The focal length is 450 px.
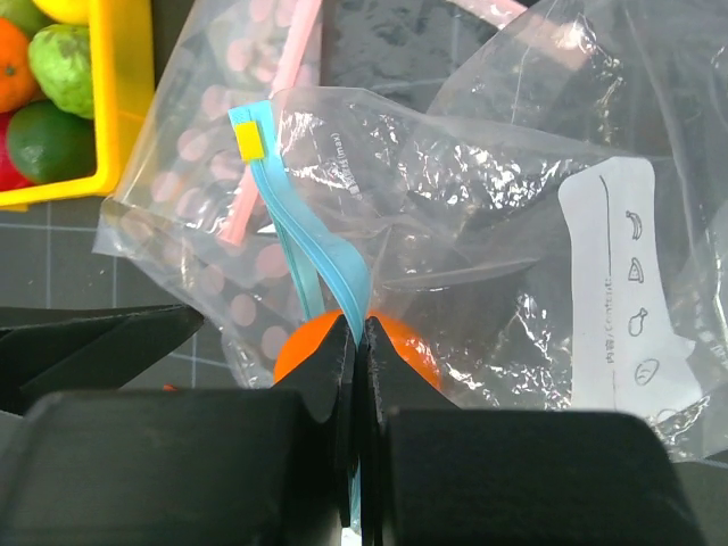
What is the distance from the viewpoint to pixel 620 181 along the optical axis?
24.6 cm

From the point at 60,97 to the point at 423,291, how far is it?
1.055 feet

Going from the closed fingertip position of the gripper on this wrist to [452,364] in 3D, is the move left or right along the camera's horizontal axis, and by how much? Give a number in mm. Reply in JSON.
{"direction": "right", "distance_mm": 59}

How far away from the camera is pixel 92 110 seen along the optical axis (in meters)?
0.360

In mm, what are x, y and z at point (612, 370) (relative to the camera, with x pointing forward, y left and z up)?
(242, -135, -54)

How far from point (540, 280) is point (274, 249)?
0.177 meters

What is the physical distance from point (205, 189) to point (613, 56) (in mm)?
277

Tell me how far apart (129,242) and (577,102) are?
33.4cm

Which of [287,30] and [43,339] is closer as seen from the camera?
[43,339]

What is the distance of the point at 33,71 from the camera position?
1.137ft

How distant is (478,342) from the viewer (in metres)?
0.285

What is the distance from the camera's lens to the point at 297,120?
11.98 inches

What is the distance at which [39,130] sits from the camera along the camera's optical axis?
0.364 meters

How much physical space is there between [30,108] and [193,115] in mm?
147

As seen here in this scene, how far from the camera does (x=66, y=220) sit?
449 millimetres

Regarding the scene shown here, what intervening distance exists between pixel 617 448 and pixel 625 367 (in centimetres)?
24.4

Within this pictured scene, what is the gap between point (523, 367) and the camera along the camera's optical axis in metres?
0.274

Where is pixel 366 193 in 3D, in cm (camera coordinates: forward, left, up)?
(30.1, -0.1, 5.3)

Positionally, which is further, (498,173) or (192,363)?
(192,363)

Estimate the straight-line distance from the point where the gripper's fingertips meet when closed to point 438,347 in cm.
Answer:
15.3

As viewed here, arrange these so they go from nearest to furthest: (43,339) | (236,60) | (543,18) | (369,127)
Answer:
(43,339)
(543,18)
(369,127)
(236,60)

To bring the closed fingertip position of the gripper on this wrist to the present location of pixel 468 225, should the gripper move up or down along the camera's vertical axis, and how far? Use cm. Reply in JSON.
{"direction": "up", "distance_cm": 4.8}

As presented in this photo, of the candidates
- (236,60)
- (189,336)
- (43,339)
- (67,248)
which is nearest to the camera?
(43,339)

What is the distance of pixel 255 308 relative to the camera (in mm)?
355

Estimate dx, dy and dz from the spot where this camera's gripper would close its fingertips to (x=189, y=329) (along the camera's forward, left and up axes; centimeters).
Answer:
(3.6, 7.1, -0.6)

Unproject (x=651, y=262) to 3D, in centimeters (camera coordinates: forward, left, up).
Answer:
(23.9, -15.5, 0.5)

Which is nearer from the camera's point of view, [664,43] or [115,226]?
[664,43]
